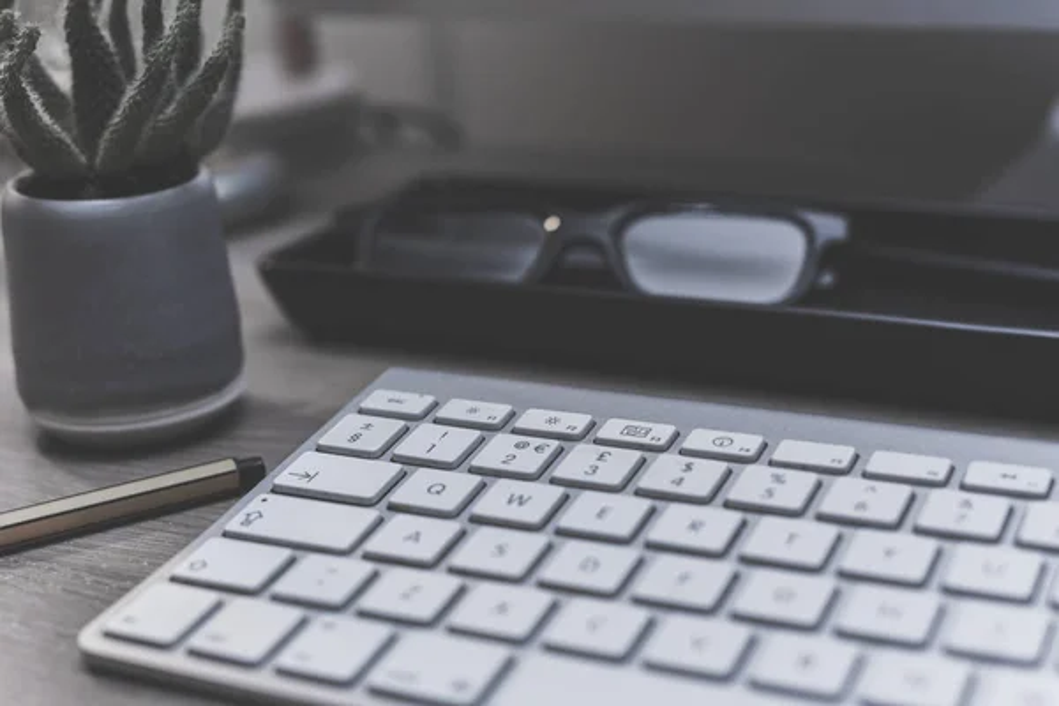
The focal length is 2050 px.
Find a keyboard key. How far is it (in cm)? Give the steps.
Pixel: (302, 523)
Edge pixels: (230, 521), (375, 526)
Size in pixels = sqrt((375 - 230)^2 + (526 - 521)^2) = 145 px
Actual size ≈ 2.8 cm
Distance = focal length * actual size / size in pixels = 2050 * 2.8 / 145 = 39.6 cm
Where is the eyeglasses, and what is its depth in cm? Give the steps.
Pixel: (622, 242)
Edge pixels: (368, 239), (841, 239)
Size in pixels = 841 - 368 = 473 px
Actual size ≈ 11.9 cm
Distance = focal length * actual size / size in pixels = 2050 * 11.9 / 473 = 51.6 cm
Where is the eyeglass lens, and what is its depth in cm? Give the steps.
Pixel: (715, 256)
Edge pixels: (622, 251), (805, 260)
Size in pixels = sqrt((805 - 622)^2 + (260 - 251)^2) = 183 px
Actual size ≈ 4.6 cm
Distance = focal length * actual size / size in pixels = 2050 * 4.6 / 183 = 51.5 cm
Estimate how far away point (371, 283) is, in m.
0.502
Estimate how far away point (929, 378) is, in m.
0.450
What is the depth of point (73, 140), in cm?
44.8
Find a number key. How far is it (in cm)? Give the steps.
Pixel: (964, 516)
Edge pixels: (920, 514), (1006, 518)
Size in pixels = sqrt((1006 - 920)^2 + (518 - 514)^2) = 86 px
Actual size ≈ 1.6 cm
Distance = focal length * actual size / size in pixels = 2050 * 1.6 / 86 = 38.1 cm
